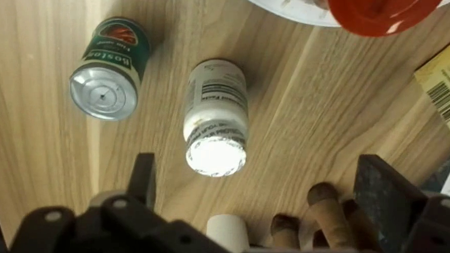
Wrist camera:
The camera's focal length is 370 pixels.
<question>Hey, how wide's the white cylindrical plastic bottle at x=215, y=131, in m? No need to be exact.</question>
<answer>0.04 m.</answer>
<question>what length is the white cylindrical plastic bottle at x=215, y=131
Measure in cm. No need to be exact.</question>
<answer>9 cm.</answer>
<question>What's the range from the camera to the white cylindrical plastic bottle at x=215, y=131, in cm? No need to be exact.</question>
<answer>24 cm.</answer>
